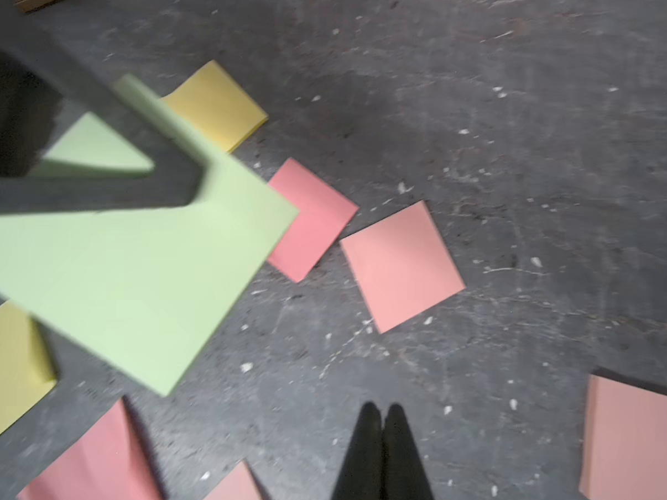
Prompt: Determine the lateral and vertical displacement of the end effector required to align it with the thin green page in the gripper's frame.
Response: Needs 8.8 cm left and 1.0 cm up to point at the thin green page.

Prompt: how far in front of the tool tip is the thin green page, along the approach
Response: 4.1 cm or so.

